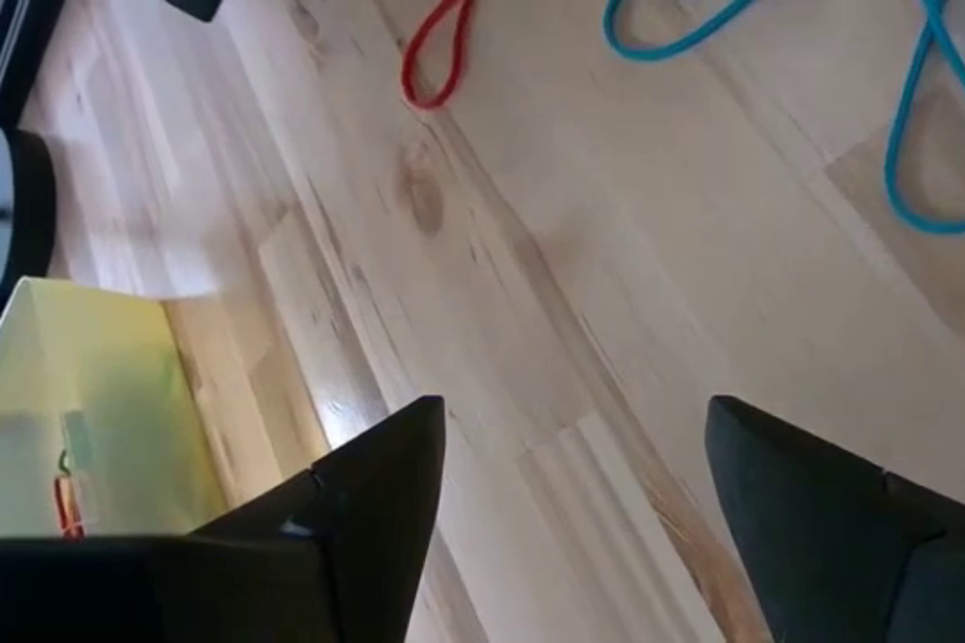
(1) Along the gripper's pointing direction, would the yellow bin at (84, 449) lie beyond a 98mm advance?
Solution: yes
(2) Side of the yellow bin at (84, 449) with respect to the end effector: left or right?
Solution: The answer is left.
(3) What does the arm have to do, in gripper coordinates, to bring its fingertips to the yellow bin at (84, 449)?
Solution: You'd move 234mm left, 98mm down and 149mm forward.
